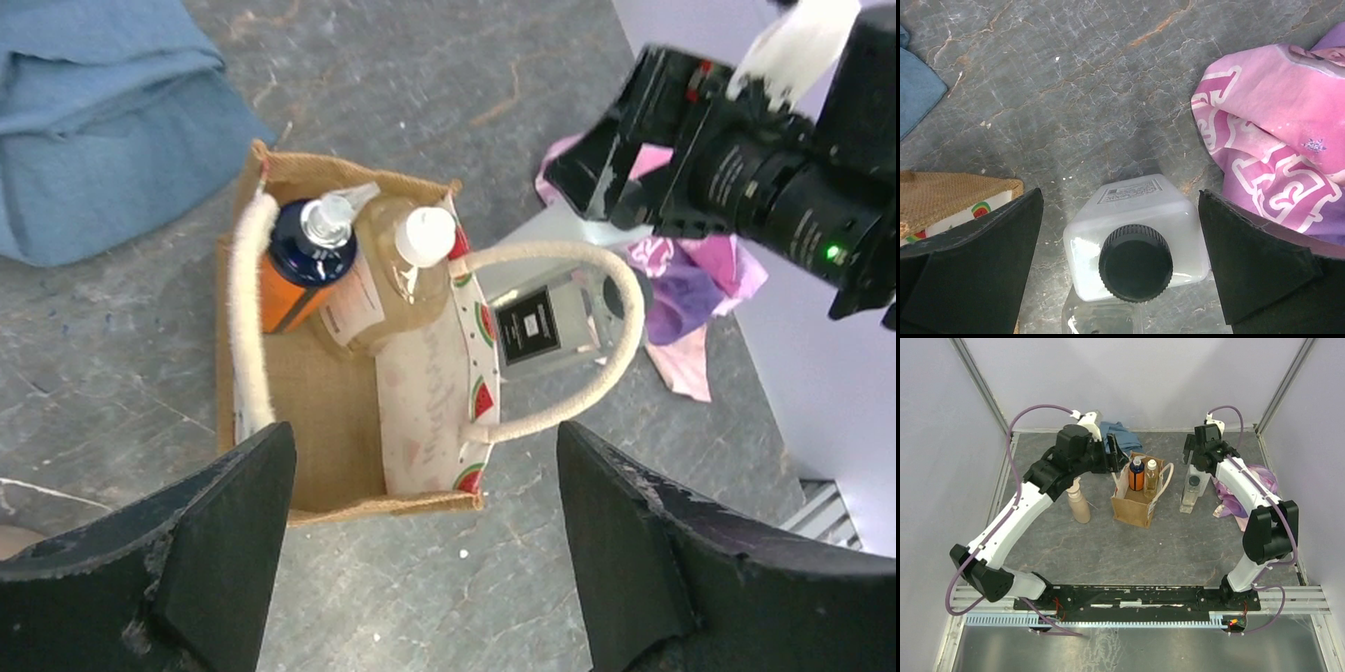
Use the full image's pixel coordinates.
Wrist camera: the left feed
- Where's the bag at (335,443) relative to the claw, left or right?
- Left.
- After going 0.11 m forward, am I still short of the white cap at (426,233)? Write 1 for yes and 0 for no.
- 1
